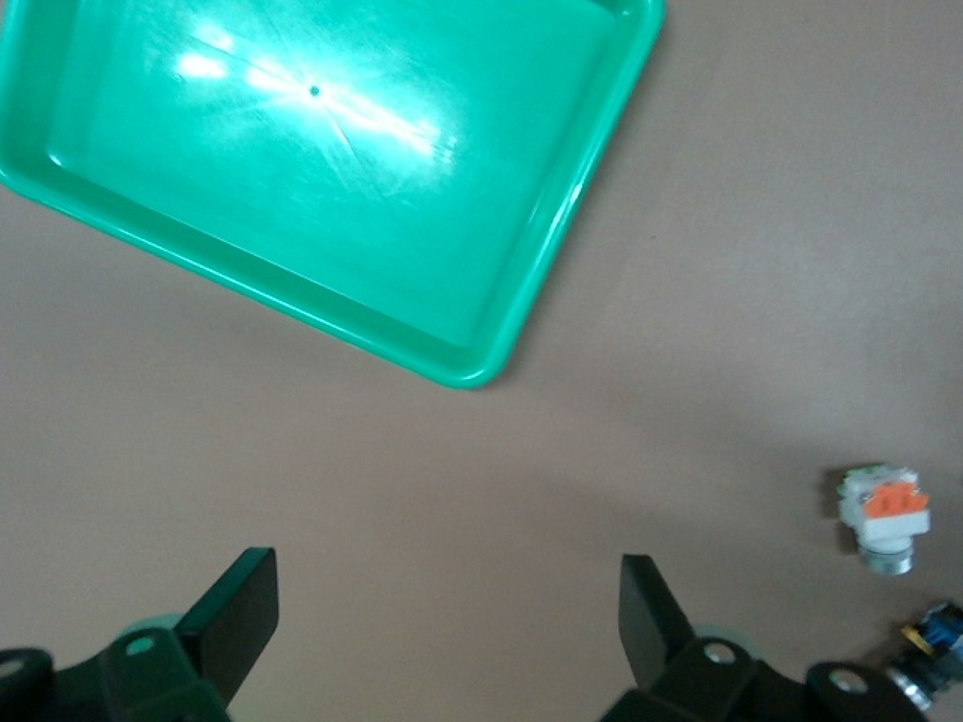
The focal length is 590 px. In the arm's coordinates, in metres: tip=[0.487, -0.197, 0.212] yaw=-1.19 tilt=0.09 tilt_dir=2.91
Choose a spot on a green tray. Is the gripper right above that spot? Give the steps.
Green tray: pixel (372, 166)
Spot straight below the gripper: (488, 408)
Offset right in the picture: about -0.067 m
Offset up in the picture: about 0.152 m
Picture right, in the arm's axes = (cos(yaw), sin(yaw)) = (cos(-1.19), sin(-1.19)) = (0.372, -0.928)
Picture up, in the arm's axes = (-sin(yaw), cos(yaw)) = (0.928, 0.372)
Move = offset right * picture right + offset up * picture up = -0.067 * (0.372, -0.928) + 0.152 * (0.928, 0.372) = (0.116, 0.119) m
Target = tip + move = (0.487, -0.197) + (0.116, 0.119) = (0.603, -0.078) m
Distance to move = sqrt(0.116^2 + 0.119^2) = 0.166 m
Lined up (within 0.02 m)? 0.166 >= 0.02, so no
